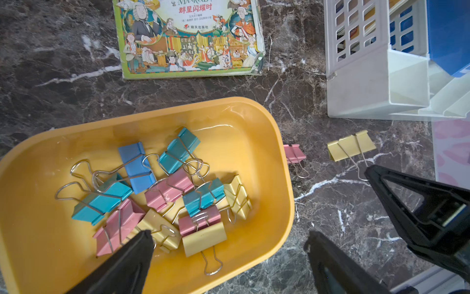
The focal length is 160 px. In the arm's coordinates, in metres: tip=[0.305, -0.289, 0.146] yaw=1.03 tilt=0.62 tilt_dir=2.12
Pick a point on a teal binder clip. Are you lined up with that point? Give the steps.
Teal binder clip: at (209, 193)
Going straight down, the gripper lands at: (200, 198)
Gap right in the image: about 0.011 m
Gap up in the image: about 0.004 m
Image right, in the arm's axes = (cos(yaw), sin(yaw)) = (cos(1.03), sin(1.03)) = (0.515, 0.857)
Image up, in the arm's axes = (-sin(yaw), cos(yaw)) = (-0.857, 0.515)
Move = gap right * image right + gap up * image up = 0.011 * (0.515, 0.857) + 0.004 * (-0.857, 0.515) = (0.002, 0.011) m
New position = tip + move = (0.305, -0.289) + (0.002, 0.011) = (0.307, -0.278) m
Length of the move = sqrt(0.002^2 + 0.011^2) = 0.011 m
Lined up (within 0.02 m)? 0.011 < 0.02, so yes
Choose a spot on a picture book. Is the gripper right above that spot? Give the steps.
Picture book: at (180, 38)
Going straight down, the gripper lands at: (200, 198)
Gap right in the image: about -0.028 m
Gap up in the image: about 0.188 m
Image right, in the arm's axes = (cos(yaw), sin(yaw)) = (cos(1.03), sin(1.03)) = (0.515, 0.857)
Image up, in the arm's axes = (-sin(yaw), cos(yaw)) = (-0.857, 0.515)
Move = gap right * image right + gap up * image up = -0.028 * (0.515, 0.857) + 0.188 * (-0.857, 0.515) = (-0.176, 0.073) m
New position = tip + move = (0.305, -0.289) + (-0.176, 0.073) = (0.129, -0.216) m
Length of the move = sqrt((-0.176)^2 + 0.073^2) = 0.191 m
Lined up (within 0.02 m)? 0.191 >= 0.02, so no
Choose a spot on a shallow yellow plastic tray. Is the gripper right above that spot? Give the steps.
Shallow yellow plastic tray: at (48, 245)
Going straight down, the gripper lands at: (200, 198)
Gap right in the image: about -0.135 m
Gap up in the image: about -0.027 m
Image right, in the arm's axes = (cos(yaw), sin(yaw)) = (cos(1.03), sin(1.03)) = (0.515, 0.857)
Image up, in the arm's axes = (-sin(yaw), cos(yaw)) = (-0.857, 0.515)
Move = gap right * image right + gap up * image up = -0.135 * (0.515, 0.857) + (-0.027) * (-0.857, 0.515) = (-0.046, -0.130) m
New position = tip + move = (0.305, -0.289) + (-0.046, -0.130) = (0.259, -0.419) m
Length of the move = sqrt((-0.046)^2 + (-0.130)^2) = 0.138 m
Lined up (within 0.02 m)? 0.138 >= 0.02, so no
